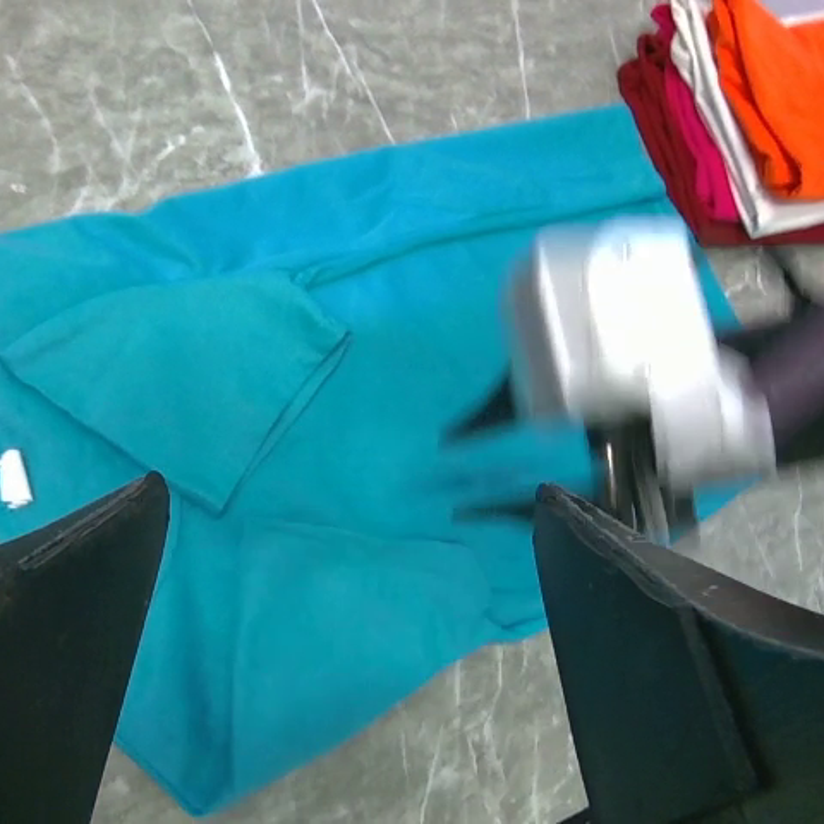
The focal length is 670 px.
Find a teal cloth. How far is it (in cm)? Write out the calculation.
Location: (272, 342)
Edge pixels: (262, 179), (376, 717)
Size in the image = √((376 - 262)² + (717 - 179)²) = 550 px
True size ≈ 33.6 cm
Depth = focal length · true size / size in the image = 670 · 33.6 / 550 = 40.9 cm
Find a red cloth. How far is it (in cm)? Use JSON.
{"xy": [642, 76], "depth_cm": 61.4}
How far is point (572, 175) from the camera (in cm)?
55.8
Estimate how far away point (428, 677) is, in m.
0.38
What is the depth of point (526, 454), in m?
0.46
